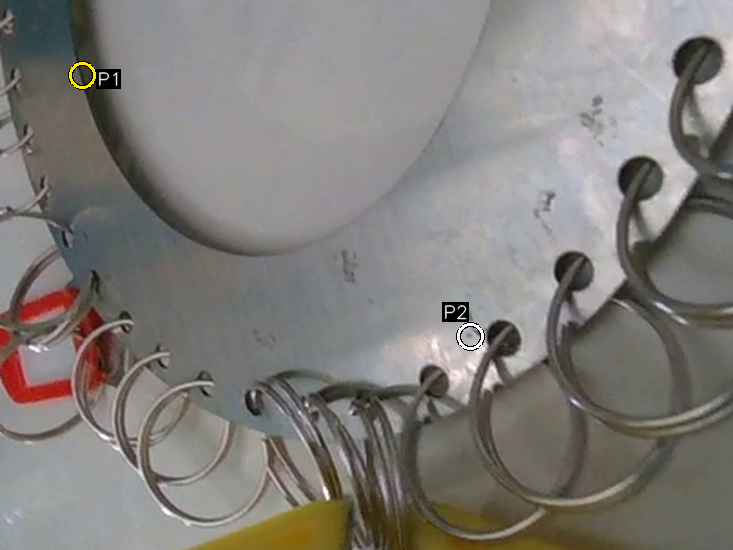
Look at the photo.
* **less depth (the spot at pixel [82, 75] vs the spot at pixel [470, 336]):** the spot at pixel [470, 336]
